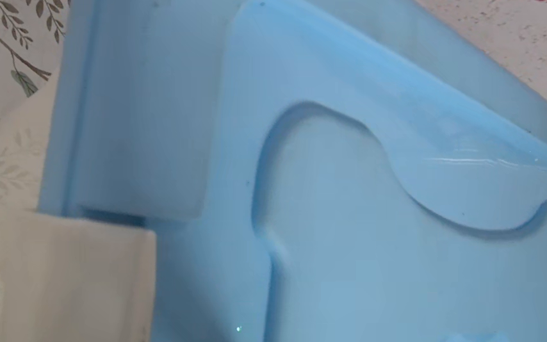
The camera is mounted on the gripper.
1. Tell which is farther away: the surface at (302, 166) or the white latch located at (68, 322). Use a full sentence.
In this photo, of the surface at (302, 166) and the white latch located at (68, 322), the more distant one is the surface at (302, 166).
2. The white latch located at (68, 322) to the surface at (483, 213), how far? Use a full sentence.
The 3D distance between the white latch located at (68, 322) and the surface at (483, 213) comes to 16.9 centimeters.
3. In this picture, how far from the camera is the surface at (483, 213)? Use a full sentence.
From the lens, the surface at (483, 213) is about 19.8 centimeters away.
